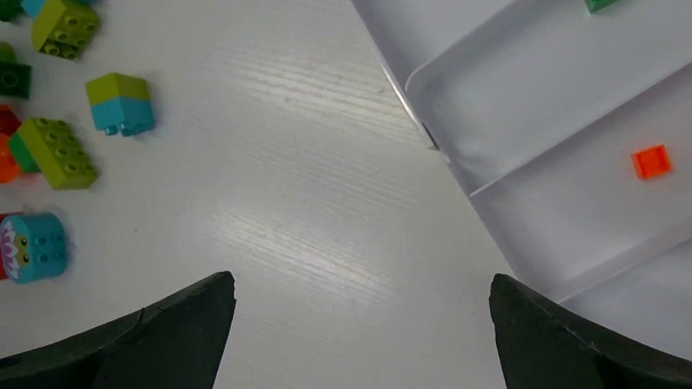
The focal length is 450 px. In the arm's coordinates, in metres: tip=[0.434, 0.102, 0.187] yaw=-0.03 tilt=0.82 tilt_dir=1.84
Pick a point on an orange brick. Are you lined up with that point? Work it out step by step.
Orange brick: at (651, 161)
Where the gripper would land if lowered straight down: (447, 230)
Error right in the image ≈ 0.120 m
Error up in the image ≈ 0.046 m
Image right, in the arm's axes = (cos(yaw), sin(yaw)) = (cos(-0.03), sin(-0.03)) = (1.000, -0.030)
Image up, in the arm's axes = (-sin(yaw), cos(yaw)) = (0.030, 1.000)
Move = error right * image right + error up * image up = 0.120 * (1.000, -0.030) + 0.046 * (0.030, 1.000) = (0.121, 0.042) m
New position = tip + move = (0.434, 0.102) + (0.121, 0.042) = (0.555, 0.144) m
Length of the move = sqrt(0.121^2 + 0.042^2) = 0.128 m
Lined up (within 0.02 m)? 0.128 >= 0.02, so no
